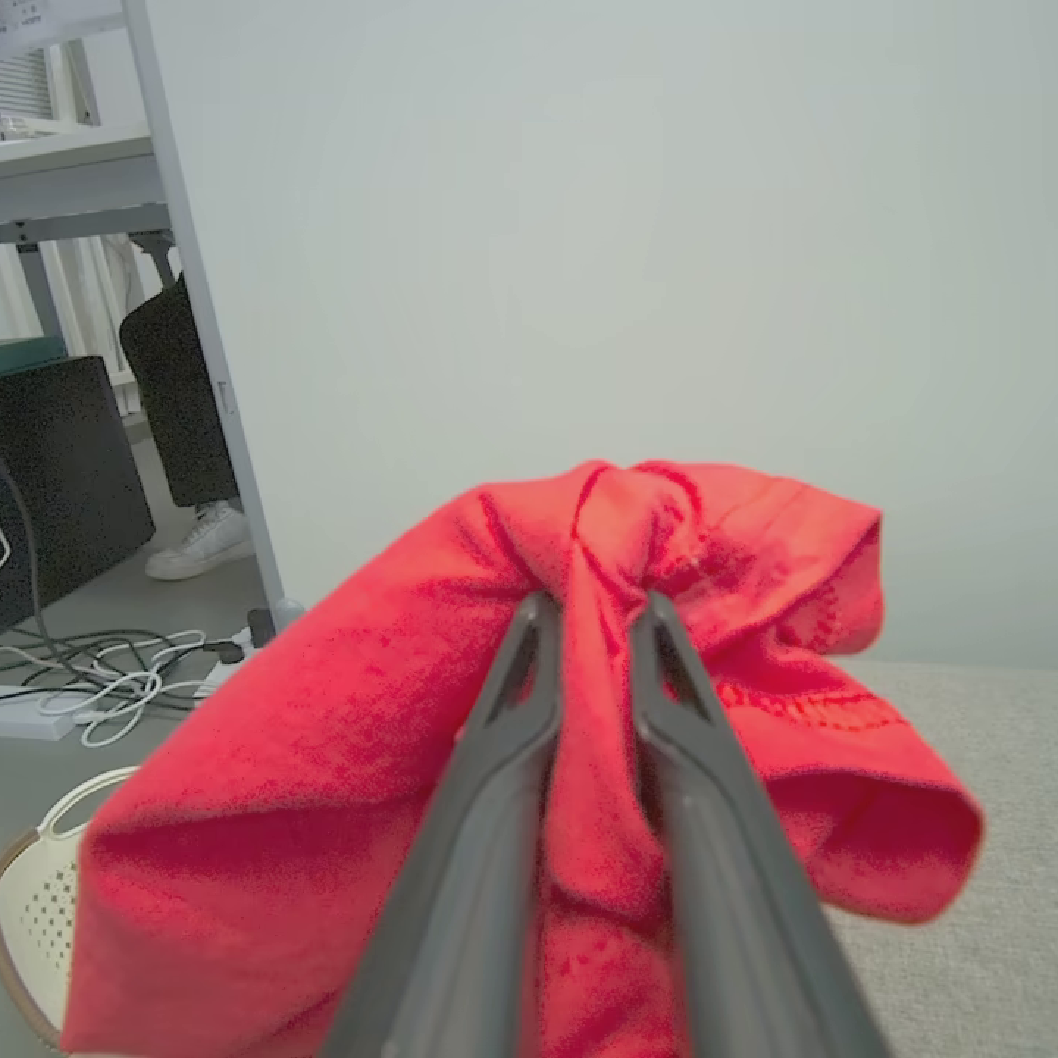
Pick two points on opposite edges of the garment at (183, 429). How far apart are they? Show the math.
Actual size ≈ 44.8 cm
Edge pixels: (149, 299), (203, 503)
Size in the image = √((203 − 149)² + (503 − 299)²) = 211 px
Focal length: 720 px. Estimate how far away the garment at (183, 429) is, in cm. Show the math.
Depth = focal length × actual size / size in the image = 720 × 44.8 / 211 = 152.9 cm
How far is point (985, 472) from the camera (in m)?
0.660
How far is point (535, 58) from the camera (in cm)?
59.5
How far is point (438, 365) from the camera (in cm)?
72.7
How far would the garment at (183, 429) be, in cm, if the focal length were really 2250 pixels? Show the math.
Depth = focal length × actual size / size in the image = 2250 × 44.8 / 211 = 477.7 cm
